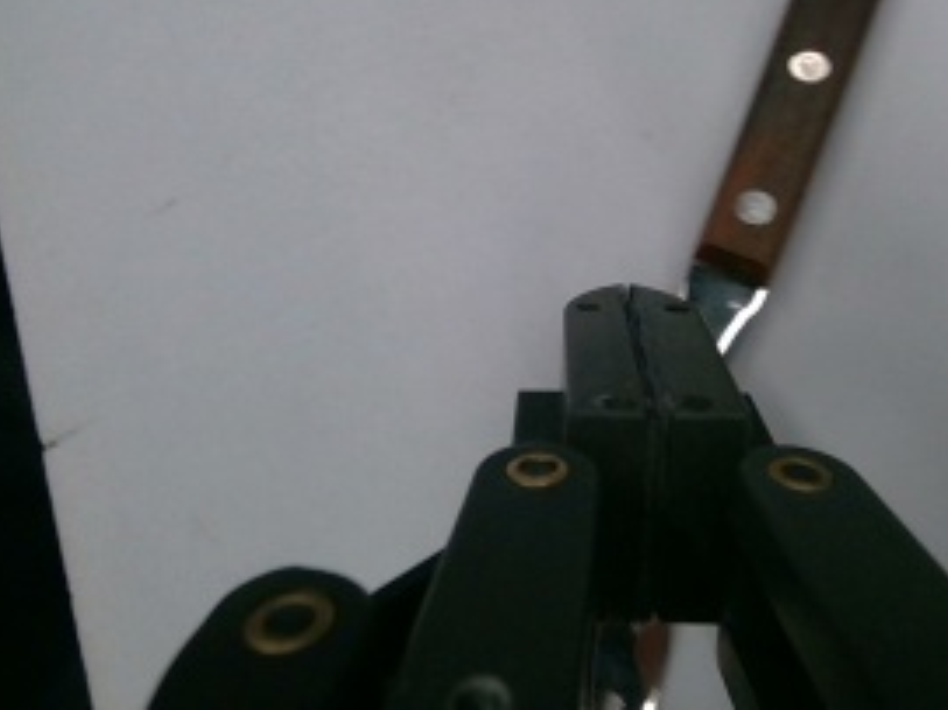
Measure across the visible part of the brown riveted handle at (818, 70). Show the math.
Actual size ≈ 1.3 cm
Edge pixels: (770, 52), (845, 81)
Size in the image = sqrt((845 - 770)^2 + (81 - 52)^2) = 80 px
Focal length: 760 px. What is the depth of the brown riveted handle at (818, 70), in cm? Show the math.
Depth = focal length * actual size / size in the image = 760 * 1.3 / 80 = 12.3 cm
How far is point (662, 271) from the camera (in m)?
0.13
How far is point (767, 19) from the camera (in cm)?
13.9
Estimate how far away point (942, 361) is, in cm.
12.1
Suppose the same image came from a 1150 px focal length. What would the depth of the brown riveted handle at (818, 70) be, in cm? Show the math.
Depth = focal length * actual size / size in the image = 1150 * 1.3 / 80 = 18.7 cm
